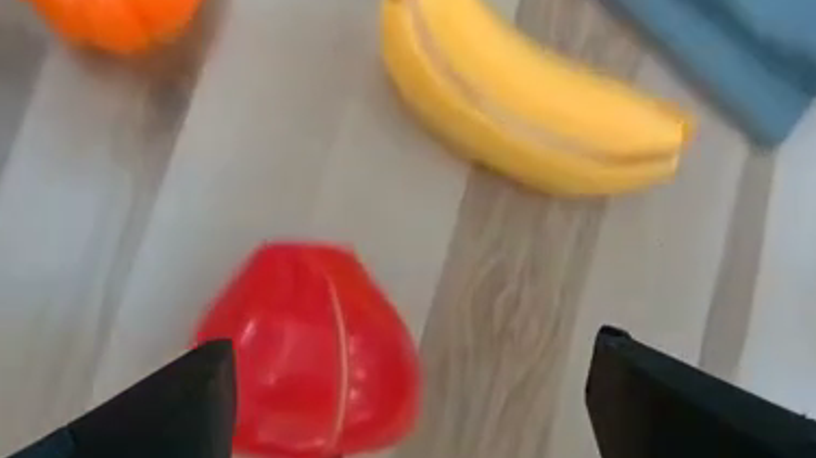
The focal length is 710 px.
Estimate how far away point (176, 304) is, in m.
0.203
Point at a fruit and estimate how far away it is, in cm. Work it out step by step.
Location: (302, 378)
Edge pixels: (221, 291), (395, 441)
Apparent size = sqrt((395 - 221)**2 + (441 - 291)**2) = 230 px
True size ~ 5.5 cm
Distance = focal length * true size / apparent size = 710 * 5.5 / 230 = 17.0 cm
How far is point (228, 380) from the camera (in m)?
0.100
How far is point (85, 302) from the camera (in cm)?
20.0
